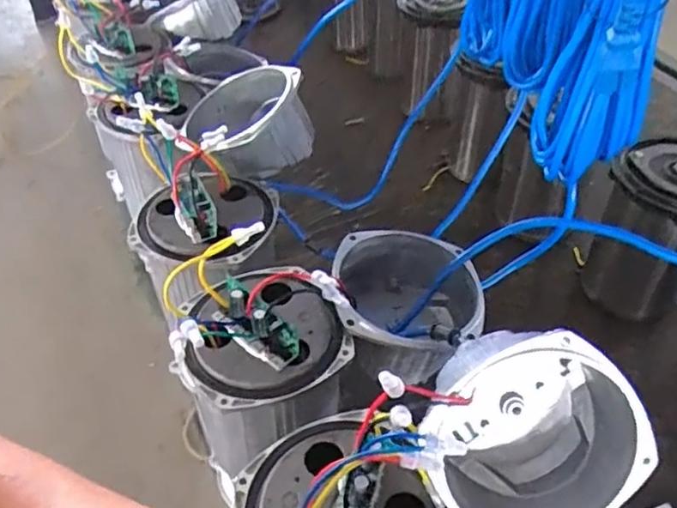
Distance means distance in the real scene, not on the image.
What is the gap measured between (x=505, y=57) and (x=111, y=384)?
5.523 ft

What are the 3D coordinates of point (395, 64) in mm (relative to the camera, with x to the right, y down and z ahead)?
(118, -393, 1308)

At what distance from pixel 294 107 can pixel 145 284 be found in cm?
157.5

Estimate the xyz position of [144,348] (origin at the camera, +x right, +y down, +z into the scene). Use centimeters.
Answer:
(-58.9, 28.8, 192.1)

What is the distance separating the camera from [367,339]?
51.2cm

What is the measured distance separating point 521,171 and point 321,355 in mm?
532

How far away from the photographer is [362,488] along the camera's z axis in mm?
380

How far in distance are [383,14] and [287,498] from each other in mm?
1038

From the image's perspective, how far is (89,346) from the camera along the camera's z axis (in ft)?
6.49

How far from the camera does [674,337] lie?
812 mm

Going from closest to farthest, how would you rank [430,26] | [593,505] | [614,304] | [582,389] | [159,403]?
1. [593,505]
2. [582,389]
3. [614,304]
4. [430,26]
5. [159,403]

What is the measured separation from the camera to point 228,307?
51.2cm

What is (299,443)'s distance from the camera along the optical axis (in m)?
0.44

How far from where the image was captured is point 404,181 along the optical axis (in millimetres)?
1057

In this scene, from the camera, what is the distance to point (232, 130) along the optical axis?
2.014ft

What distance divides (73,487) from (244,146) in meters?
0.41

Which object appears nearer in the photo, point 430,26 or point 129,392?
point 430,26

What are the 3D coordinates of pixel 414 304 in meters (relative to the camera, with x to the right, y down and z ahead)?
(0.071, 0.048, 0.595)

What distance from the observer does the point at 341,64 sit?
138.4 centimetres

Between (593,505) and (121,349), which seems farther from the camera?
(121,349)

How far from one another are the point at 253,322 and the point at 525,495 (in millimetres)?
239

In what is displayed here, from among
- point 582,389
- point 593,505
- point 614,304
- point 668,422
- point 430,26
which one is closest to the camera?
point 593,505
